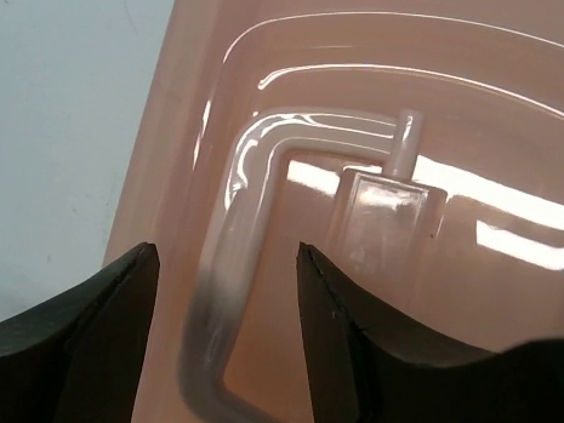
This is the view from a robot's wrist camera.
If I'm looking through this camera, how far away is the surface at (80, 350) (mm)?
Around 80 millimeters.
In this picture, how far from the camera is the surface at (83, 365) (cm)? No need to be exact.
It's 8 centimeters away.
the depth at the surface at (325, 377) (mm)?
It's about 103 millimeters away.
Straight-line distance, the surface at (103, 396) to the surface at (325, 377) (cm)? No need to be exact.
They're about 5 centimeters apart.
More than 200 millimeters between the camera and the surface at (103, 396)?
No.
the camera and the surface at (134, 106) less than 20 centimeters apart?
No.
